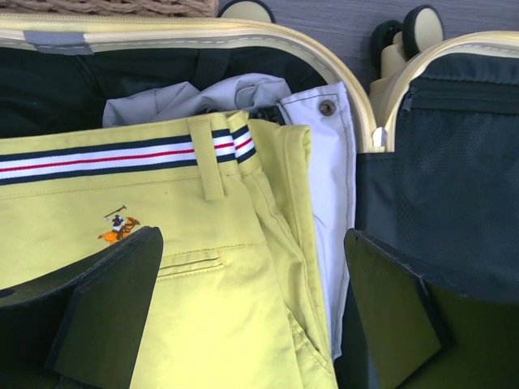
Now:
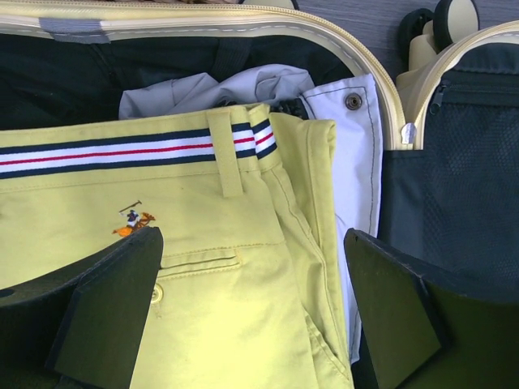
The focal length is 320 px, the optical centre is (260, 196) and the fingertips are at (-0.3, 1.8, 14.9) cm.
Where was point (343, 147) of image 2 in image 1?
[319, 151]
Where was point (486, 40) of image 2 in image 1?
[448, 50]
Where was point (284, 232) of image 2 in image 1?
[265, 232]
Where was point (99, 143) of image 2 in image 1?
[83, 151]
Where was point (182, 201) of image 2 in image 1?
[166, 205]
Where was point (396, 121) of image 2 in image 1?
[368, 125]
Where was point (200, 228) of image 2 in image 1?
[184, 230]
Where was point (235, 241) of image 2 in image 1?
[218, 242]
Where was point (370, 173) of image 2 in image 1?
[344, 175]
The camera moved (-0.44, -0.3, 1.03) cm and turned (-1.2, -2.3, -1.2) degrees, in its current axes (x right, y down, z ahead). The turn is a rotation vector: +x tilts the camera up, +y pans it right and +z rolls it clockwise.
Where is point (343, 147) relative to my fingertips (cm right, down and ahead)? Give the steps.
Same point in image 1: (319, 151)
Lens distortion: small
Without the rotation = (319, 151) rotated by (1.2, 2.3, 1.2) degrees = (334, 145)
Parallax in x = 334 - 343 = -9 px, too small to triangulate
Estimated depth ~ 21.7 cm
Right of the camera = (x - centre x) * depth / focal length = (343 - 260) * 21.7 / 320 = 5.6 cm
Down from the camera = (y - centre y) * depth / focal length = (147 - 196) * 21.7 / 320 = -3.3 cm
From the fingertips = (right, down, depth) - fingertips = (5.6, -3.3, 21.7) - (-0.3, 1.8, 14.9) = (5.9, -5.1, 6.8) cm
Between the fingers? no
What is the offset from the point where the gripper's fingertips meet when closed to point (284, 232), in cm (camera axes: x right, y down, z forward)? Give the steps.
Same point in image 1: (265, 232)
Lens distortion: small
Without the rotation = (265, 232) rotated by (1.2, 2.3, 1.2) degrees = (277, 226)
Parallax in x = 277 - 284 = -7 px, too small to triangulate
Estimated depth ~ 22.8 cm
Right of the camera = (x - centre x) * depth / focal length = (284 - 260) * 22.8 / 320 = 1.7 cm
Down from the camera = (y - centre y) * depth / focal length = (232 - 196) * 22.8 / 320 = 2.6 cm
From the fingertips = (right, down, depth) - fingertips = (1.7, 2.6, 22.8) - (-0.3, 1.8, 14.9) = (2.0, 0.8, 7.9) cm
Between the fingers? no
